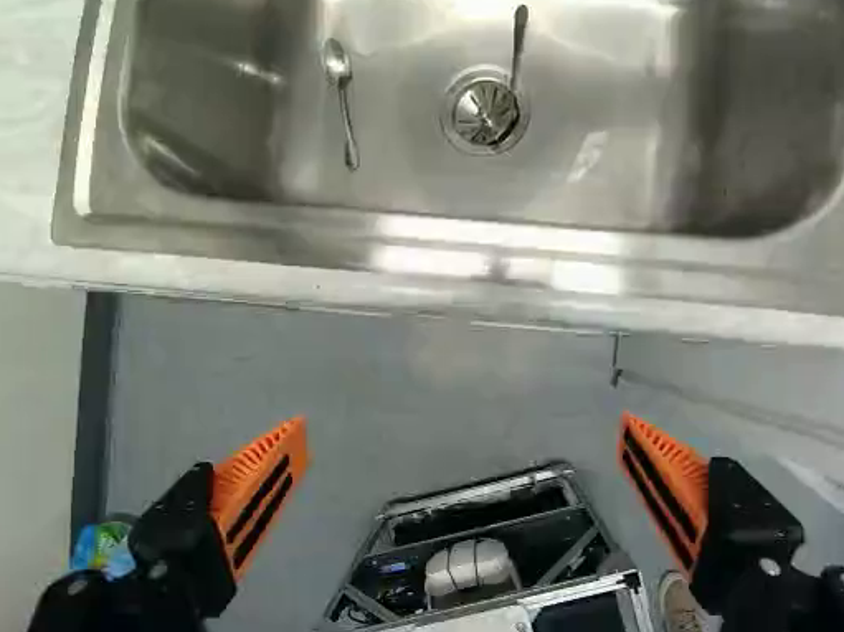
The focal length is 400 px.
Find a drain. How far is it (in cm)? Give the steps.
Pixel: (483, 119)
Opposite edges: (462, 77), (500, 152)
Size in the image = sqrt((500 - 462)^2 + (152 - 77)^2) = 84 px
Physical size ≈ 10.4 cm
Distance from the camera = focal length * physical size / size in the image = 400 * 10.4 / 84 = 49.5 cm
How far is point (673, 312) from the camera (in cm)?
27.1
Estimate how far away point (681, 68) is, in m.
0.452
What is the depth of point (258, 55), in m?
0.426
